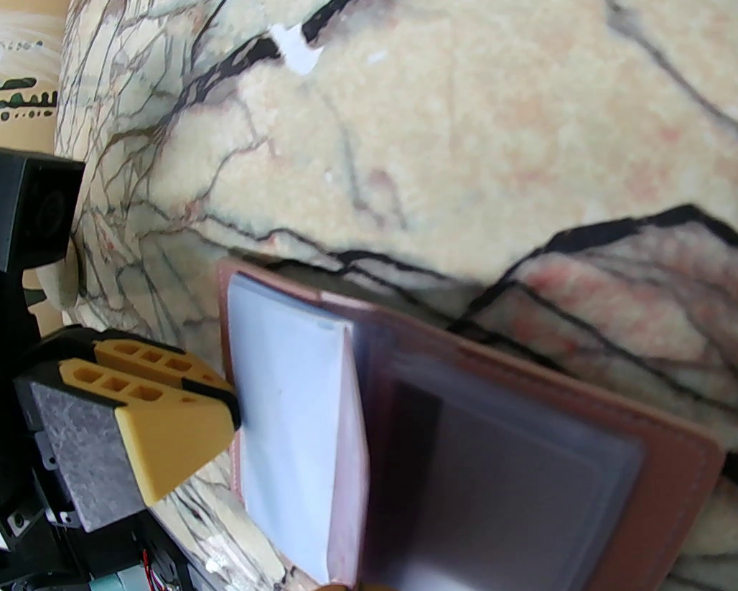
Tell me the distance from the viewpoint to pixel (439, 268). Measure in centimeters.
10.5
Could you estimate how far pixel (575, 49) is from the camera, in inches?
2.9
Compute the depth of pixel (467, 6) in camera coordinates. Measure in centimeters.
8.9
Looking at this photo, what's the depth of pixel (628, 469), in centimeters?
7.1
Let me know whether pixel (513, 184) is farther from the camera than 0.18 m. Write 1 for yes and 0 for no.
0
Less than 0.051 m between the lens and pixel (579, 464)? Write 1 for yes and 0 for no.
0
